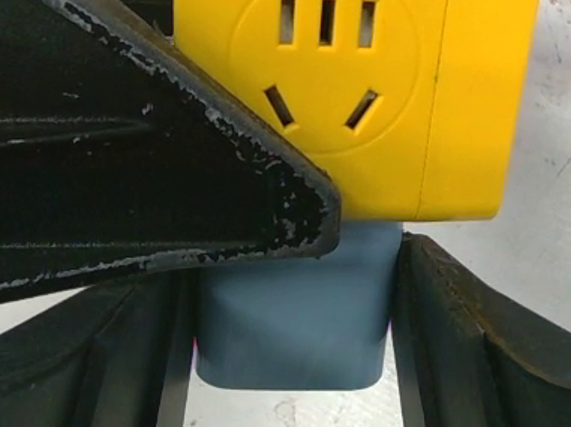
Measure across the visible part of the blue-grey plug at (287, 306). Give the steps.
True size ≈ 3.8 cm
Edge pixels: (200, 306), (390, 306)
Apparent size = 390 - 200 = 190 px
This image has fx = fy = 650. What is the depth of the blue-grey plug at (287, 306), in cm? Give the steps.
Distance = focal length * true size / apparent size = 650 * 3.8 / 190 = 13.0 cm
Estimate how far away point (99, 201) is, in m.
0.10
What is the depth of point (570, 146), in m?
0.25
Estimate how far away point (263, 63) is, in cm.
10.2
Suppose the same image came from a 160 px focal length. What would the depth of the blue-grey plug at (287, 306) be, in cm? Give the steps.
Distance = focal length * true size / apparent size = 160 * 3.8 / 190 = 3.2 cm
